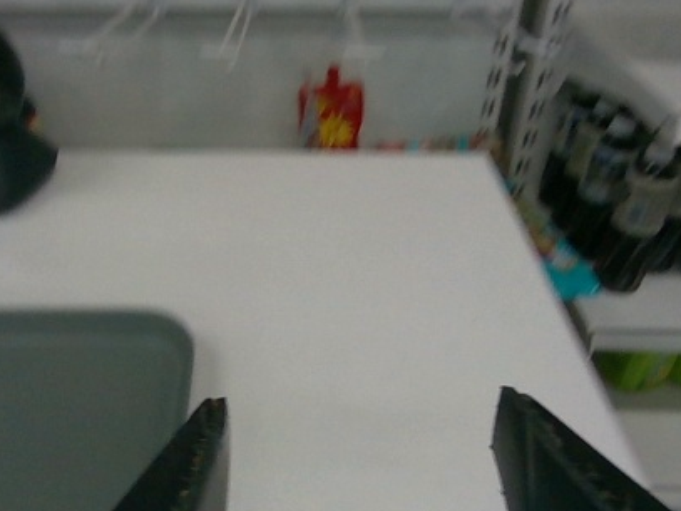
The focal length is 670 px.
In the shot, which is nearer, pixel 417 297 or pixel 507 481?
pixel 507 481

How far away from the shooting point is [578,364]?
15.38 inches

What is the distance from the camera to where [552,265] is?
83.6 cm

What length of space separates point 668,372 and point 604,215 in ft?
1.225

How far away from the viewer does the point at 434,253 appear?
0.463 meters

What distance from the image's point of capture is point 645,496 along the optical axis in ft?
0.265

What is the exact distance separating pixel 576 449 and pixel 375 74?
3.128ft

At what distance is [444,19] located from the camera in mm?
962

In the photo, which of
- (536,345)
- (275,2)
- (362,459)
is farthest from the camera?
(275,2)

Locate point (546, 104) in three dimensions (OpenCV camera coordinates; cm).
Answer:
(31.2, -22.9, 104.9)

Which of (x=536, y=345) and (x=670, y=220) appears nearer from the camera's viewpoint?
(x=536, y=345)

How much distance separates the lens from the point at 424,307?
418 mm

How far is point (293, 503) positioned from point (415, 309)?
0.509 ft

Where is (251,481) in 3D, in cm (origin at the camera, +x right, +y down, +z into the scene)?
(-4.1, 10.5, 30.7)

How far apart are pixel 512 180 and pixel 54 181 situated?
0.806 meters

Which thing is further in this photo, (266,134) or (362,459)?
(266,134)

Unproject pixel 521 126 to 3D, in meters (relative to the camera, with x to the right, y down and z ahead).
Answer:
(0.282, -0.201, 1.077)

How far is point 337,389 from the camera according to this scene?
0.356 metres

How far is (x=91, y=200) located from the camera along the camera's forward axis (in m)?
0.489

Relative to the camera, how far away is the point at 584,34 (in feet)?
3.023

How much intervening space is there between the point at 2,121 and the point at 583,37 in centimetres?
75.8

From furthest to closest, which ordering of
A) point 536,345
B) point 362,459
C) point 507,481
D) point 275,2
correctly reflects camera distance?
point 275,2, point 536,345, point 362,459, point 507,481

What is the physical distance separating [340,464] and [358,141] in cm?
73.6
